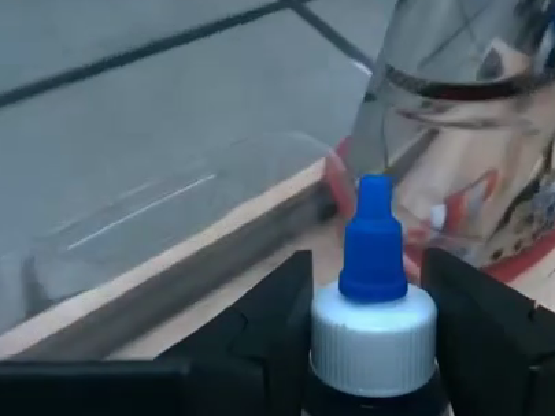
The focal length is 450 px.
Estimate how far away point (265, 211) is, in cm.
30.5
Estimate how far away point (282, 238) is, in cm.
31.9
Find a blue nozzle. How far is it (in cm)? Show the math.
Pixel: (369, 242)
Opposite edges: (372, 174), (372, 303)
Span in pixels = 303 - 174 = 129 px
Real span ≈ 2.7 cm
Distance = focal length * real span / span in pixels = 450 * 2.7 / 129 = 9.4 cm
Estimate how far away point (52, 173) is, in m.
1.299
